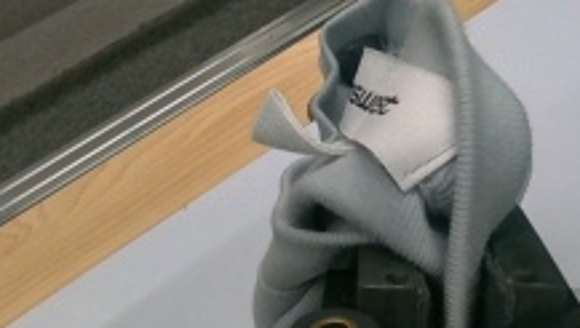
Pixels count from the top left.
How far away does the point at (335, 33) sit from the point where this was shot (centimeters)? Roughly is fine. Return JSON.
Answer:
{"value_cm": 12}
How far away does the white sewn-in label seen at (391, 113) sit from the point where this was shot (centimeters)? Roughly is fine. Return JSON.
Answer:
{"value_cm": 10}
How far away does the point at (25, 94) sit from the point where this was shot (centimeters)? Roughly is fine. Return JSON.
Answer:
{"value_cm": 147}
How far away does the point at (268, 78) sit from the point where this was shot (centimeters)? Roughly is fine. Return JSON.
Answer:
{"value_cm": 54}
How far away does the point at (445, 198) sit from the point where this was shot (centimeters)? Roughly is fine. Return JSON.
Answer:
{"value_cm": 9}
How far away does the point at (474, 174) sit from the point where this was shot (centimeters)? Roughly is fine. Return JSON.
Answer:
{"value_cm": 8}
